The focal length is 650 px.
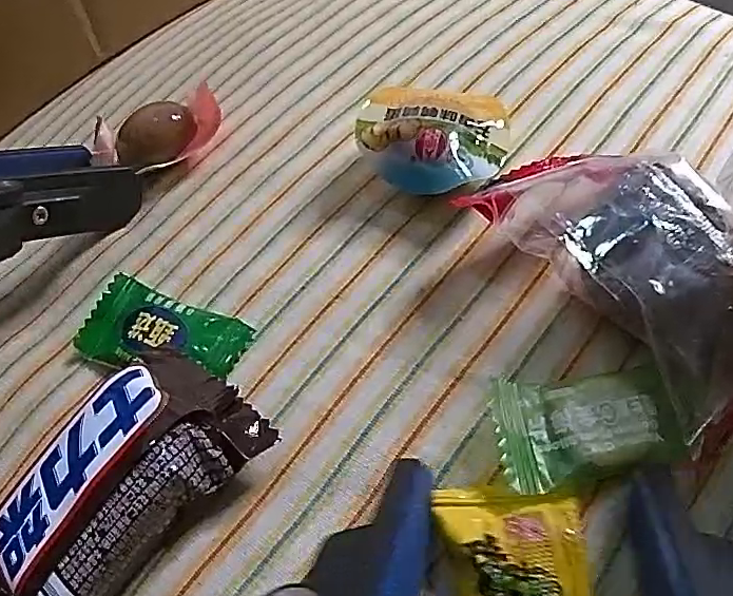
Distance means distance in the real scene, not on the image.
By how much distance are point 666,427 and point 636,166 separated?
0.056 m

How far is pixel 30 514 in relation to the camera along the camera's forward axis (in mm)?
116

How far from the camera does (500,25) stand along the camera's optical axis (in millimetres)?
217

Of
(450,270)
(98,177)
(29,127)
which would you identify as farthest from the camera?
(29,127)

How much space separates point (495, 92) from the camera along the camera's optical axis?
0.195m

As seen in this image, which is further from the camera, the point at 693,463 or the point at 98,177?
the point at 98,177

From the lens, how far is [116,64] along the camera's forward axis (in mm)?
257

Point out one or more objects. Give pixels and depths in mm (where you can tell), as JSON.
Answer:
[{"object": "green clear candy", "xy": [587, 431]}, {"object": "yellow-blue jelly cup", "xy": [431, 140], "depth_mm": 161}, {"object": "dark snack bag", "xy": [668, 274], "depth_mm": 113}, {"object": "chocolate bar", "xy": [109, 495], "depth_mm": 116}]

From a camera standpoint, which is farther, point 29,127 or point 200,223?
point 29,127

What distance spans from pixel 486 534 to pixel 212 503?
5.9 centimetres

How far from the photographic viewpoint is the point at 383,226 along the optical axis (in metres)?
0.170

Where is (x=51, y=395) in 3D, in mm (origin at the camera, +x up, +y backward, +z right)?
(-24, -157, -85)

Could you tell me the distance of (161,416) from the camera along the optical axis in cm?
12.5

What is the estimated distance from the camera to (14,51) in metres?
0.223

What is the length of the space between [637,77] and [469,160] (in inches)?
3.01

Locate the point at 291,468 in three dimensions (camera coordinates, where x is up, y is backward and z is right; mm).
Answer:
(-36, -134, -17)

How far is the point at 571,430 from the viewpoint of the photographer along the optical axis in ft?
0.396
